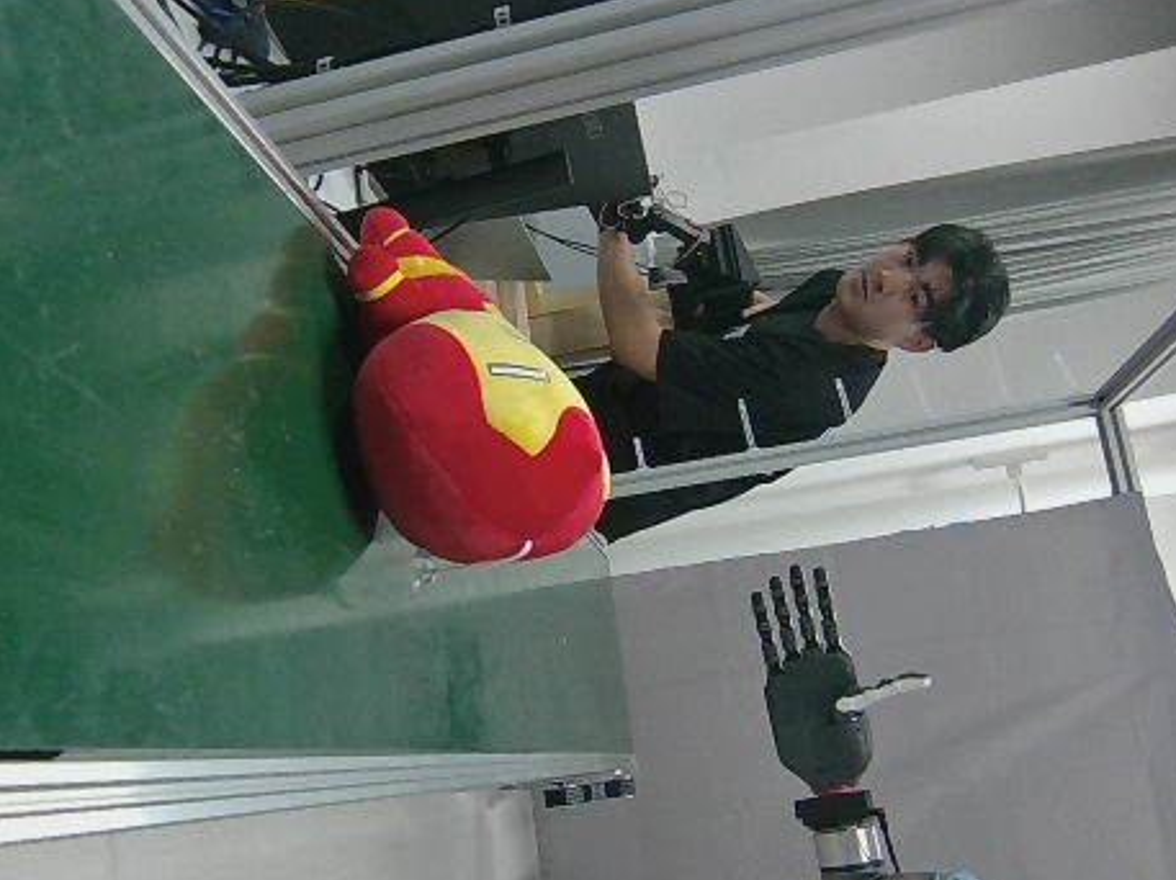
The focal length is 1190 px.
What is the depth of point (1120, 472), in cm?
169.6
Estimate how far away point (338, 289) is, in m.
0.59
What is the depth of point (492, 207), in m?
1.34
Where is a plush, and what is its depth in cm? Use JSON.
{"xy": [482, 456], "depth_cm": 54.7}
